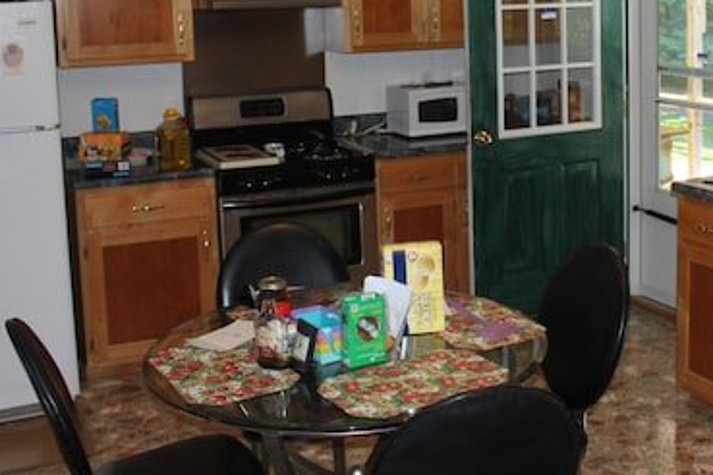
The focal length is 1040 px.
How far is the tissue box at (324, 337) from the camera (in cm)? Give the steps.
Edges: (320, 305), (321, 366)
Physical span ~ 15.1 cm
Span in pixels = sqrt((321 - 320)**2 + (366 - 305)**2) = 61 px
Depth = focal length * physical span / span in pixels = 1040 * 15.1 / 61 = 257.4 cm
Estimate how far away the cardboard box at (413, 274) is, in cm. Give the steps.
Edges: (411, 241), (418, 335)
Physical span ~ 25.5 cm
Span in pixels = sqrt((418 - 411)**2 + (335 - 241)**2) = 94 px
Depth = focal length * physical span / span in pixels = 1040 * 25.5 / 94 = 282.1 cm
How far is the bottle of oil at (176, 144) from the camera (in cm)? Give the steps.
Edges: (172, 109), (175, 171)
Physical span ~ 28.4 cm
Span in pixels = sqrt((175 - 172)**2 + (171 - 109)**2) = 62 px
Depth = focal length * physical span / span in pixels = 1040 * 28.4 / 62 = 476.4 cm
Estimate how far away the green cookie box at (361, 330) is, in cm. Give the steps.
Edges: (363, 291), (365, 367)
Physical span ~ 18.9 cm
Span in pixels = sqrt((365 - 363)**2 + (367 - 291)**2) = 76 px
Depth = focal length * physical span / span in pixels = 1040 * 18.9 / 76 = 258.6 cm
